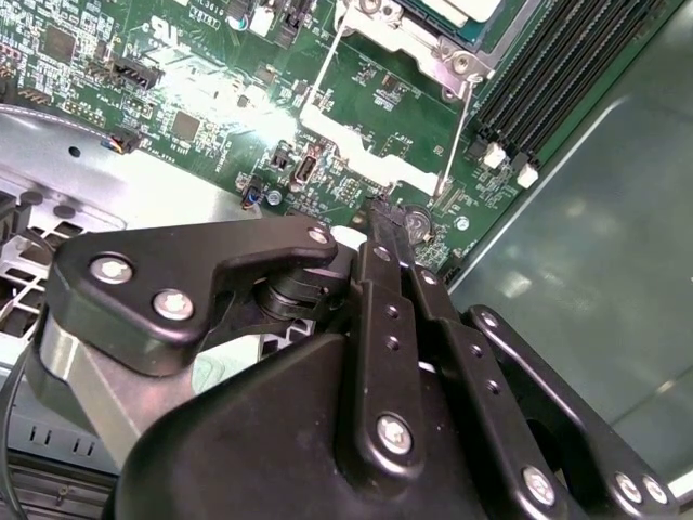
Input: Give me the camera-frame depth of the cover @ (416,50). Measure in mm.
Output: 176 millimeters
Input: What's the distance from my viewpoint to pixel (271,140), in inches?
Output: 8.1 inches
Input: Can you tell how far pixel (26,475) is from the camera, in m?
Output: 0.201 meters
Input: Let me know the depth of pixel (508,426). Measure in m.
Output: 0.076 meters
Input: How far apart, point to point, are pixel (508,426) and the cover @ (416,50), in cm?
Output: 15.3 centimeters
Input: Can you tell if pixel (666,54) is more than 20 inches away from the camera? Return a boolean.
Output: false
